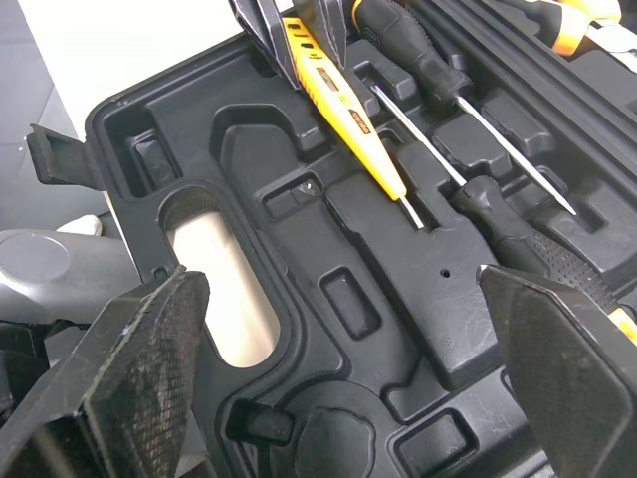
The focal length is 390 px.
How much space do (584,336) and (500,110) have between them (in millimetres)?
140

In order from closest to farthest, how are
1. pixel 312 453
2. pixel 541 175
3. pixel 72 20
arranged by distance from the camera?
pixel 312 453 < pixel 541 175 < pixel 72 20

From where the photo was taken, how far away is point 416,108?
0.193 metres

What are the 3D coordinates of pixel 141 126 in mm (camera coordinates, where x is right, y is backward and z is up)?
(-92, -207, 59)

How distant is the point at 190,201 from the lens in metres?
0.179

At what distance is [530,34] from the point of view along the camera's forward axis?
18.0 centimetres

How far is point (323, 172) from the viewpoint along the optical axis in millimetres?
187

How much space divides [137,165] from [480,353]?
0.179m

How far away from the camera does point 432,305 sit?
5.72 inches

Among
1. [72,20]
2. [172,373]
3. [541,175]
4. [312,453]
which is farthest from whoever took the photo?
[72,20]

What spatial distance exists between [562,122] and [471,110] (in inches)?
1.48

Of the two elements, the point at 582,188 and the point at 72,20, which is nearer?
the point at 582,188

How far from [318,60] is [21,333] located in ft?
1.040

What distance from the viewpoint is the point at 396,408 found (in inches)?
5.46

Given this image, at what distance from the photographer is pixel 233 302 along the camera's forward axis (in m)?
0.169

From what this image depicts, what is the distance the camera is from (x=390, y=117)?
0.624 feet

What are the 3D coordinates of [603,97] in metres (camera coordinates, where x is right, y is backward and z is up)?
(0.120, -0.162, 0.059)

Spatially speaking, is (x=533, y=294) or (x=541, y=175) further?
(x=541, y=175)

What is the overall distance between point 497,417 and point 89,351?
130mm

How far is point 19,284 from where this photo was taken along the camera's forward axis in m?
0.329

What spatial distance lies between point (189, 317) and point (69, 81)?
24.4cm

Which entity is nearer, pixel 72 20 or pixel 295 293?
pixel 295 293

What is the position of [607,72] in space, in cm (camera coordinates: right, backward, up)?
(12.8, -17.1, 7.3)
